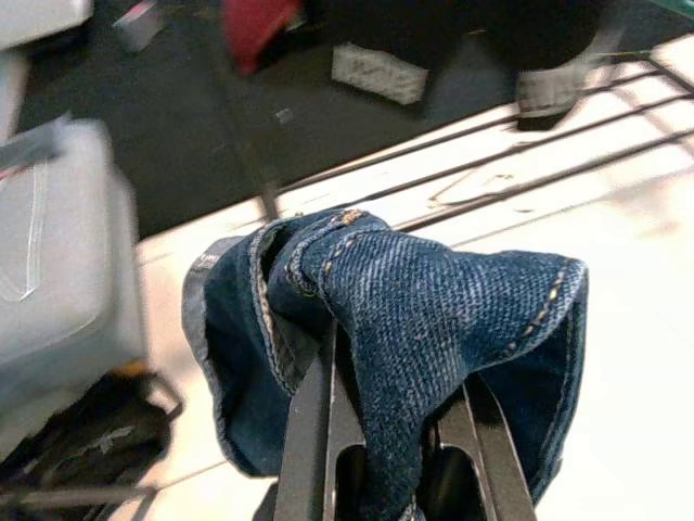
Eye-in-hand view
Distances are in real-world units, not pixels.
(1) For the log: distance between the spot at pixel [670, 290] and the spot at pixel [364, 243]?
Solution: approx. 94.3 centimetres
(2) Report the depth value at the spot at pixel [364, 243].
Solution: approx. 7.5 centimetres
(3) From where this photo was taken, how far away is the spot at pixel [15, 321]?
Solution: approx. 60.1 centimetres
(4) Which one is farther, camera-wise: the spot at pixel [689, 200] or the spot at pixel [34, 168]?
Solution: the spot at pixel [689, 200]
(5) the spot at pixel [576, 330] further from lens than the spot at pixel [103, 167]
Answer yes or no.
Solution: no
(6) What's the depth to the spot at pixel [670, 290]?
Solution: approx. 80.3 centimetres
